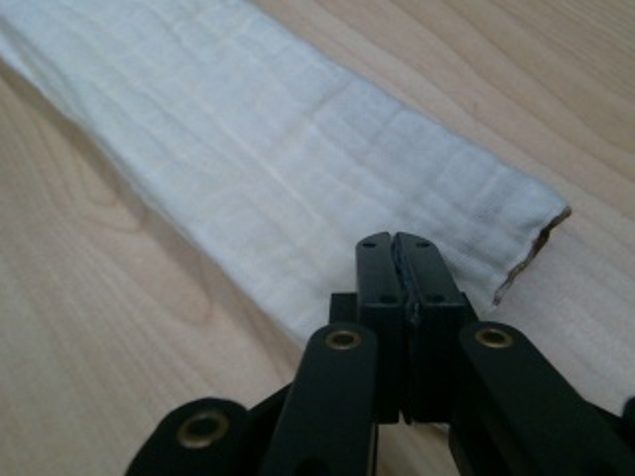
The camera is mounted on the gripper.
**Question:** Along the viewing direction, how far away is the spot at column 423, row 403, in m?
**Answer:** 0.076 meters

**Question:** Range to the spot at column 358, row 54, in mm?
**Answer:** 147 millimeters

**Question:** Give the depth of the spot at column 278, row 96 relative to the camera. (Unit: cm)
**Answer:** 12.8 centimeters

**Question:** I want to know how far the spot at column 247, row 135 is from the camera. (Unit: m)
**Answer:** 0.125 meters

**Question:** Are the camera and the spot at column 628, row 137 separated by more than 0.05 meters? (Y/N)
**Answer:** Y

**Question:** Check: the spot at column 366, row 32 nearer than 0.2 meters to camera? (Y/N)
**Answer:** Y

